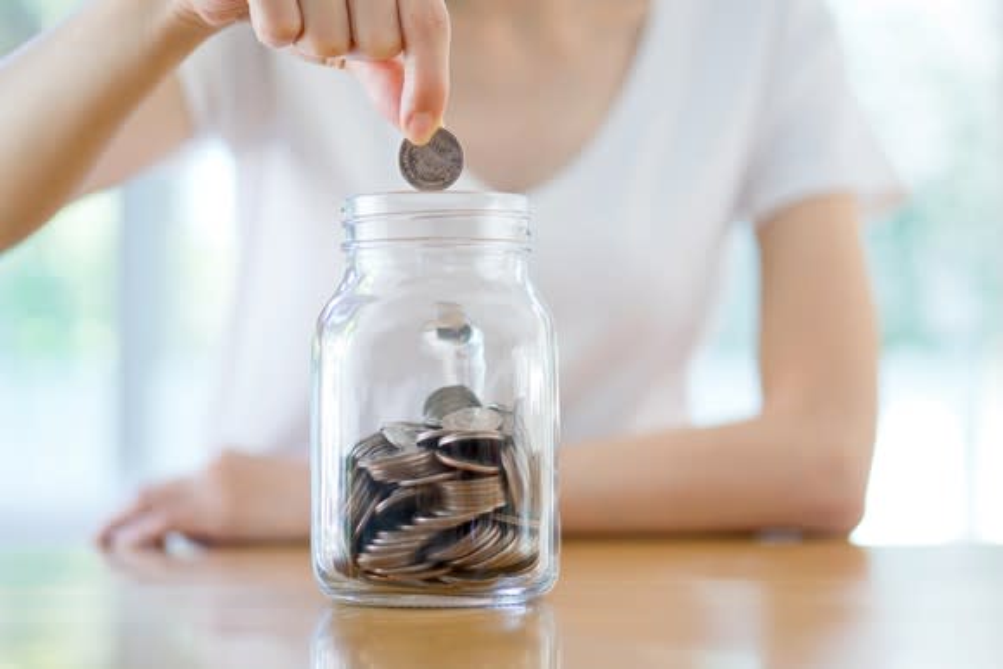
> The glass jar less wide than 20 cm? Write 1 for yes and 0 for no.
1
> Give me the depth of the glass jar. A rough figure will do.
I'd say 79 cm.
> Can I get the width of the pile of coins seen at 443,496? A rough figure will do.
8 cm, roughly.
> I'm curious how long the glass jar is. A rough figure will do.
15 cm end to end.
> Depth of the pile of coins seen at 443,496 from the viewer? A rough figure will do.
The pile of coins seen at 443,496 sits about 77 cm away.
